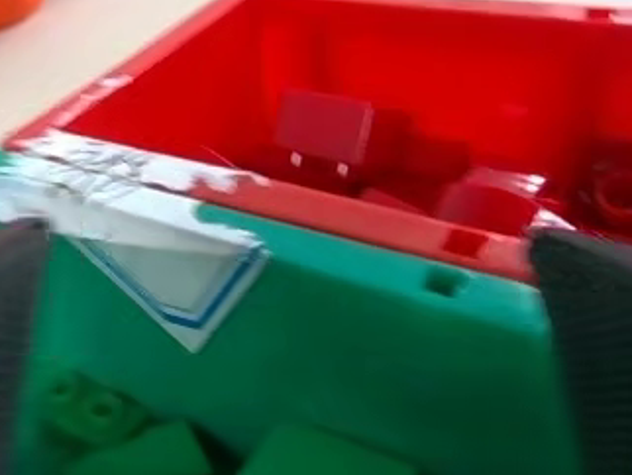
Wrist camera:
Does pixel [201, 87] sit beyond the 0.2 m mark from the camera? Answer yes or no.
Yes.
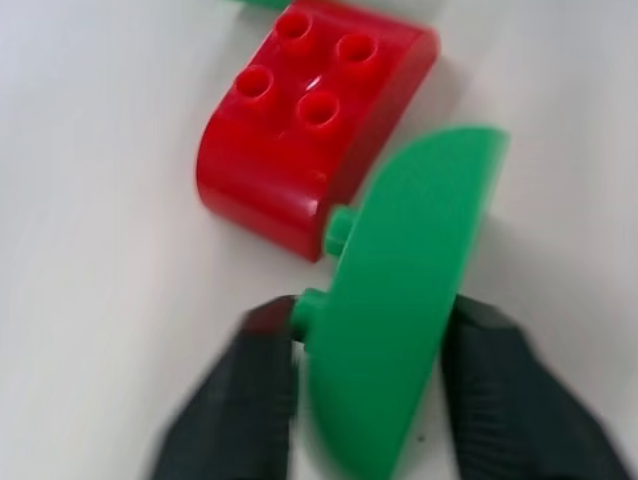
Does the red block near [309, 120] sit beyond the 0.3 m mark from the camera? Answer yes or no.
No.
